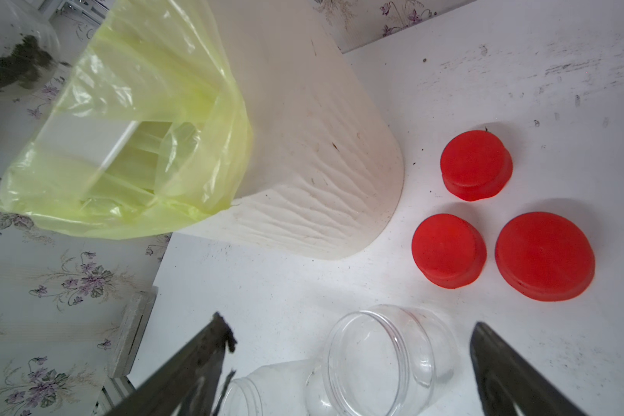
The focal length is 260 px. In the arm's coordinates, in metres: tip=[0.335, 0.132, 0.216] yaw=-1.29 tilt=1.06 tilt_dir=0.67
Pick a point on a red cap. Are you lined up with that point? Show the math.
Red cap: pixel (544, 256)
Where the gripper would land if it went straight down: (469, 335)
Error right in the image ≈ 0.075 m
Error up in the image ≈ 0.055 m
Image right, in the arm's axes = (cos(yaw), sin(yaw)) = (cos(-1.29), sin(-1.29)) = (0.277, -0.961)
Image up, in the arm's axes = (-sin(yaw), cos(yaw)) = (0.961, 0.277)
Move = error right * image right + error up * image up = 0.075 * (0.277, -0.961) + 0.055 * (0.961, 0.277) = (0.074, -0.057) m
New position = tip + move = (0.335, 0.132) + (0.074, -0.057) = (0.409, 0.075) m
Length of the move = sqrt(0.074^2 + (-0.057)^2) = 0.093 m
Lined up (within 0.02 m)? 0.093 >= 0.02, so no
